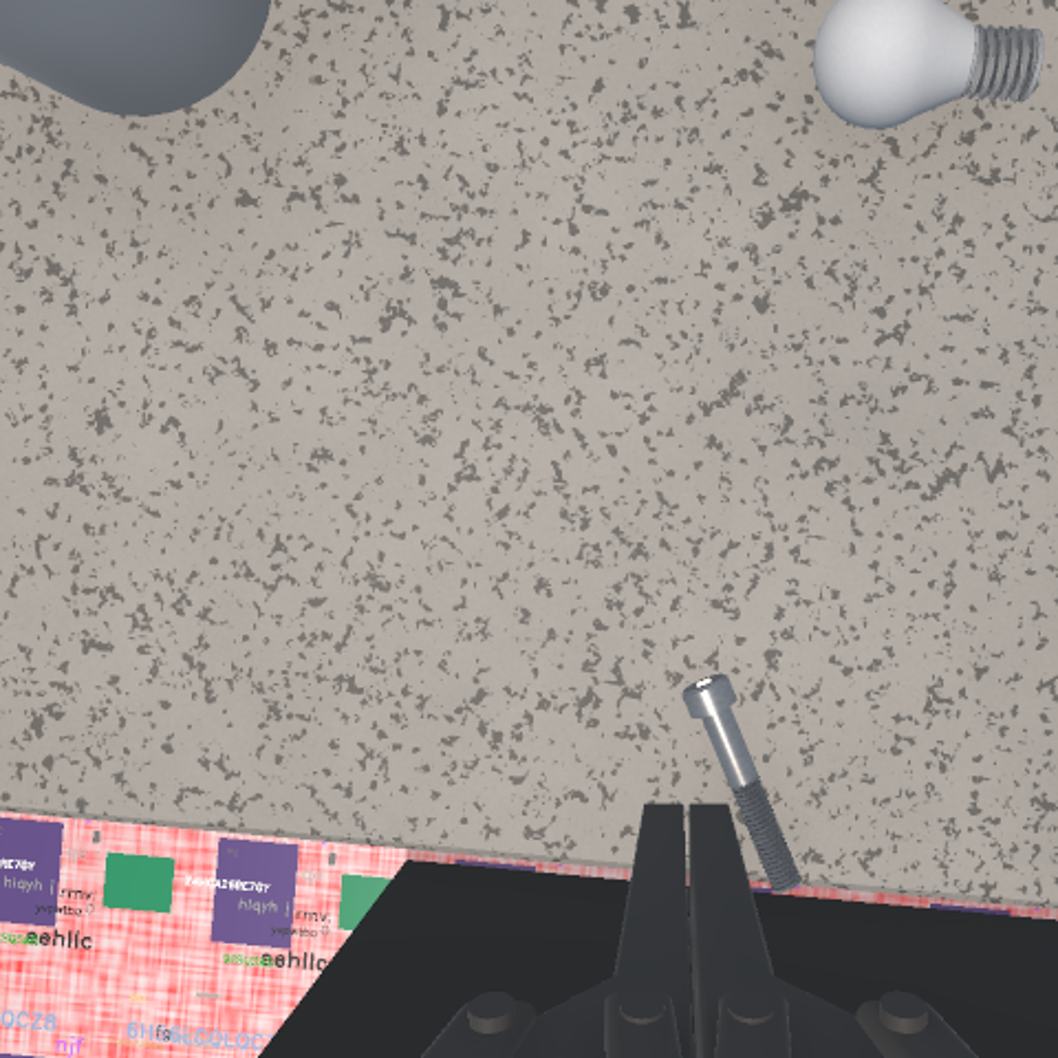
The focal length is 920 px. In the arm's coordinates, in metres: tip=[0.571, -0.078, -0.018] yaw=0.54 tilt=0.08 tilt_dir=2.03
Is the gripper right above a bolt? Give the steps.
Bolt: pixel (743, 776)
Going straight down, the gripper lands at: (683, 811)
Error right in the picture ≈ 0.011 m
Error up in the picture ≈ 0.009 m
Picture right, in the arm's axes = (cos(yaw), sin(yaw)) = (cos(0.54), sin(0.54)) = (0.858, 0.514)
Picture up, in the arm's axes = (-sin(yaw), cos(yaw)) = (-0.514, 0.858)
Move = error right × picture right + error up × picture up = 0.011 × (0.858, 0.514) + 0.009 × (-0.514, 0.858) = (0.005, 0.013) m
New position = tip + move = (0.571, -0.078) + (0.005, 0.013) = (0.576, -0.065) m
Length of the move = √(0.005² + 0.013²) = 0.014 m
Lined up (within 0.02 m)? 0.014 < 0.02, so yes
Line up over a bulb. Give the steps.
Bulb: pixel (918, 60)
Going straight down, the gripper lands at: (683, 811)
Error right in the picture ≈ 0.039 m
Error up in the picture ≈ 0.132 m
Picture right, in the arm's axes = (cos(yaw), sin(yaw)) = (cos(0.54), sin(0.54)) = (0.858, 0.514)
Picture up, in the arm's axes = (-sin(yaw), cos(yaw)) = (-0.514, 0.858)
Move = error right × picture right + error up × picture up = 0.039 × (0.858, 0.514) + 0.132 × (-0.514, 0.858) = (-0.034, 0.133) m
New position = tip + move = (0.571, -0.078) + (-0.034, 0.133) = (0.537, 0.055) m
Length of the move = √((-0.034)² + 0.133²) = 0.137 m
Lined up already (within 0.02 m)? 0.137 ≥ 0.02, so no
